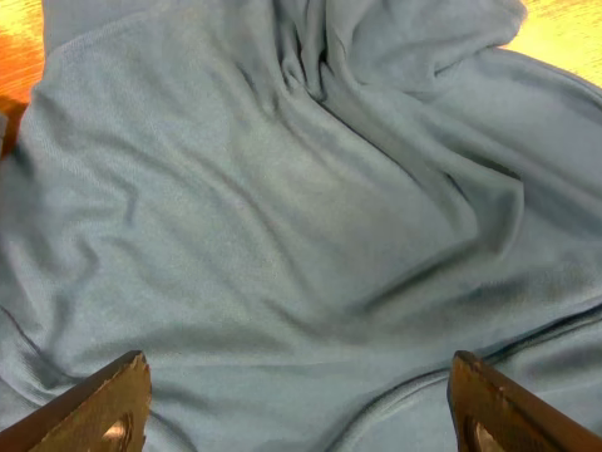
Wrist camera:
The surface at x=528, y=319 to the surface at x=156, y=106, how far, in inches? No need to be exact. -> 12 in.
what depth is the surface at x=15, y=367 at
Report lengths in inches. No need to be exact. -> 10 in.
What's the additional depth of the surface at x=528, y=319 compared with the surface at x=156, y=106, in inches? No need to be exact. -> 2 in.
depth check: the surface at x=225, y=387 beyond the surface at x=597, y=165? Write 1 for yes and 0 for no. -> 0
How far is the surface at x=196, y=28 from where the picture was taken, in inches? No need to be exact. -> 10 in.
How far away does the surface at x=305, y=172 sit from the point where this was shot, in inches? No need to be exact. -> 11 in.
